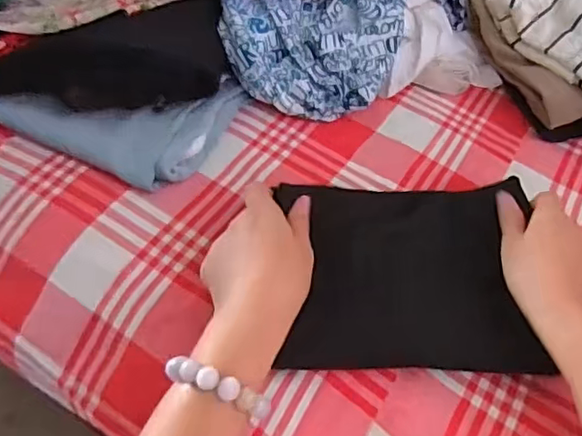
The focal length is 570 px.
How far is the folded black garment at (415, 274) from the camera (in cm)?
46.2
